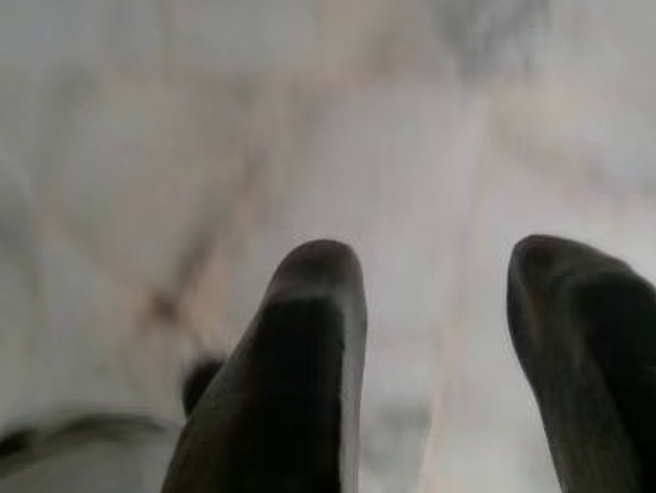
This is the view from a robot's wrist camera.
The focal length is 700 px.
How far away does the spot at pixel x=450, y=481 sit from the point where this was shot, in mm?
660 millimetres.
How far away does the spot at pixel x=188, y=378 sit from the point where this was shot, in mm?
682 millimetres.
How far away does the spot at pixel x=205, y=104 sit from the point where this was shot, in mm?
696 millimetres.
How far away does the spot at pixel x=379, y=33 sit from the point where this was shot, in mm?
683 millimetres.
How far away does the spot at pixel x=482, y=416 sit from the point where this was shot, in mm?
660 millimetres.
